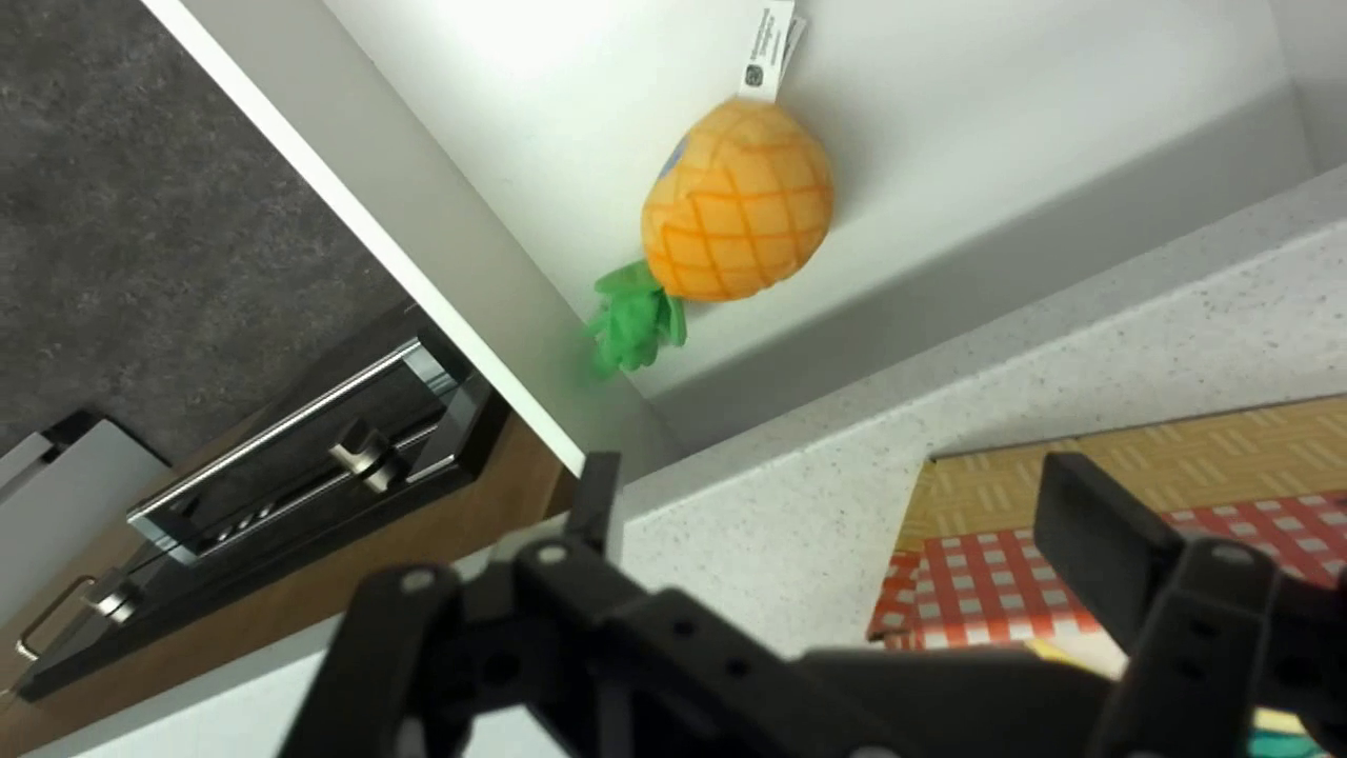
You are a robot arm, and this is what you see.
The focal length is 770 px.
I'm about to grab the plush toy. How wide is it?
61 mm
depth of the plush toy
It's about 313 mm away.
